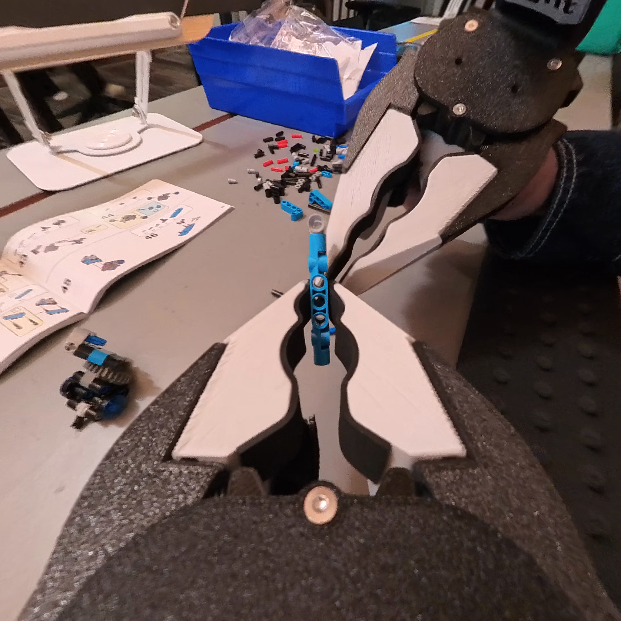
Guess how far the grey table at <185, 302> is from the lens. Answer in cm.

26.2cm

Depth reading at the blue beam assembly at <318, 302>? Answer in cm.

12.8cm

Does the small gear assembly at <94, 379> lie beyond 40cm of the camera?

nope

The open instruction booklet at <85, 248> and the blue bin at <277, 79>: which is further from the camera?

the blue bin

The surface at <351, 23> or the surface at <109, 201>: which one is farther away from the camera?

the surface at <351, 23>

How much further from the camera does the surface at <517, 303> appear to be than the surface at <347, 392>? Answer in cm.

14.9cm

